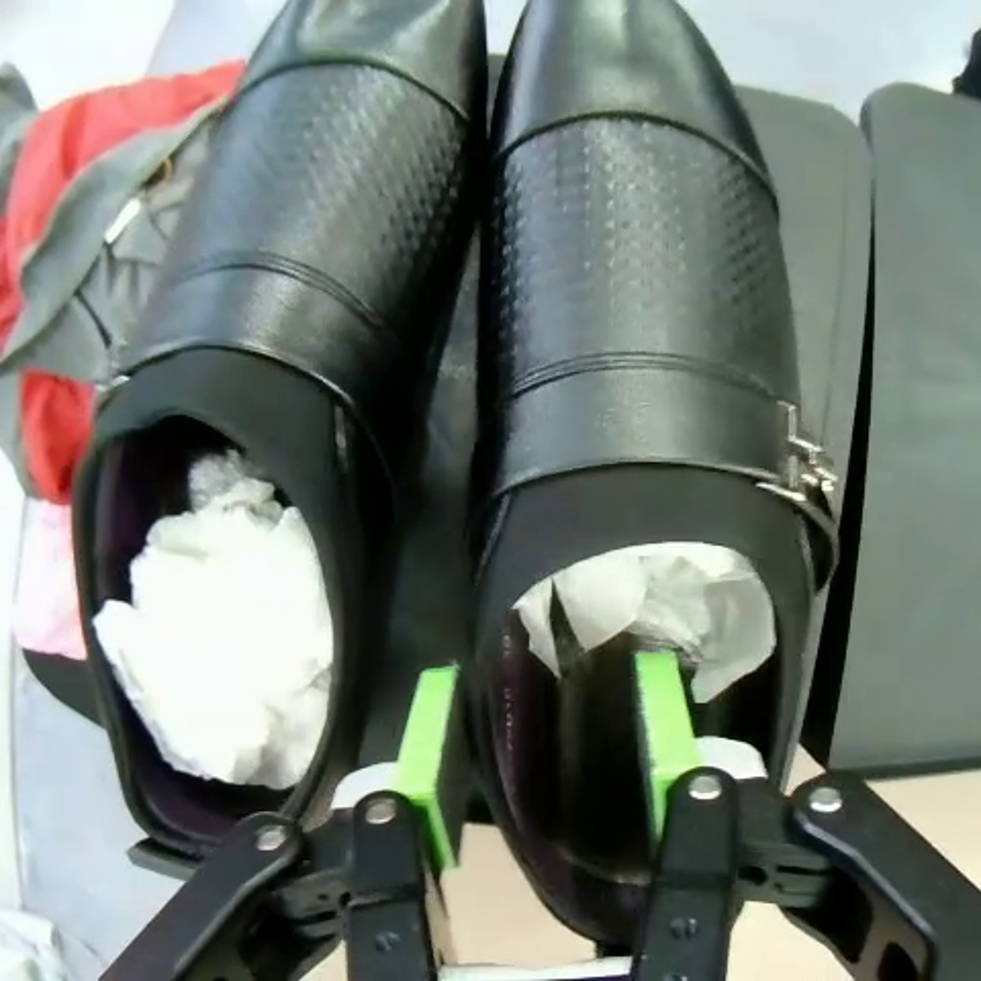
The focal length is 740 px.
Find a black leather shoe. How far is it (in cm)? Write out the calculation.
Pixel: (642, 358)
Edges: (475, 469), (814, 476)
Apparent size = √((814 − 475)² + (476 − 469)²) = 339 px
Actual size ≈ 7.2 cm
Depth = focal length × actual size / apparent size = 740 × 7.2 / 339 = 15.7 cm
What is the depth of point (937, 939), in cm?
6.8
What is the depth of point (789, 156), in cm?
21.6
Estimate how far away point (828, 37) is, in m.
1.197
